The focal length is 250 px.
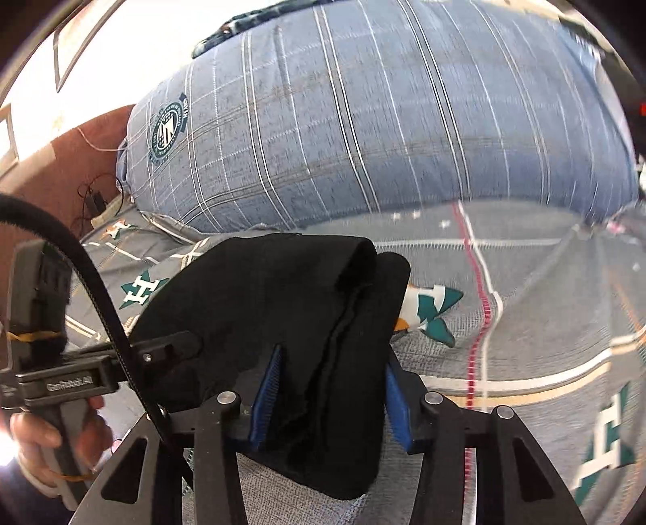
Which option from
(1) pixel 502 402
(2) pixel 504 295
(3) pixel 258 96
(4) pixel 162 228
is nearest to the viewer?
(1) pixel 502 402

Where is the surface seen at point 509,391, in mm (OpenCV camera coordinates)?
(123, 70, 121)

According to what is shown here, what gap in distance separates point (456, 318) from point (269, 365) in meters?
0.152

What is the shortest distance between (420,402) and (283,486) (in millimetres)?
122

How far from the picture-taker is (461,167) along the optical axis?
30.8 centimetres

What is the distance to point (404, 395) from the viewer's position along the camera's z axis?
0.080 m

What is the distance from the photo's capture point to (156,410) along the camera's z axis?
0.058m

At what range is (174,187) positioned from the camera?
45.1cm

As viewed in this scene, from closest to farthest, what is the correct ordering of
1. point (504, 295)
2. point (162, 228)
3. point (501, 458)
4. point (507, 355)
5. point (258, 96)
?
point (501, 458), point (507, 355), point (504, 295), point (258, 96), point (162, 228)

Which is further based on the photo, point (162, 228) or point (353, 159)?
point (162, 228)

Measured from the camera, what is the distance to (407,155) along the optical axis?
326 mm

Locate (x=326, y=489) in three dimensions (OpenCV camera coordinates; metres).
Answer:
(0.001, 0.097, 0.089)

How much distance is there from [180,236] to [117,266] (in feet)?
0.547

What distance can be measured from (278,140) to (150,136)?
37.8 centimetres

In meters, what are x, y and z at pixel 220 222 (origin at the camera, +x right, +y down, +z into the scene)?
(-0.212, -0.129, 0.469)

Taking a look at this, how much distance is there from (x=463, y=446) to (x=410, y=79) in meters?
0.435

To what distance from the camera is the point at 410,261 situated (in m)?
0.258

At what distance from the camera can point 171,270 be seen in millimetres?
412

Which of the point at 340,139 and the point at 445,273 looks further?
the point at 340,139

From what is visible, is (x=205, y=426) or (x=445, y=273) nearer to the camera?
(x=205, y=426)

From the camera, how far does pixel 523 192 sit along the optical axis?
0.943 ft

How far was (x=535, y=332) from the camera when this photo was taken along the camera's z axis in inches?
5.60

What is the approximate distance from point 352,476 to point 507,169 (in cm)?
42.9
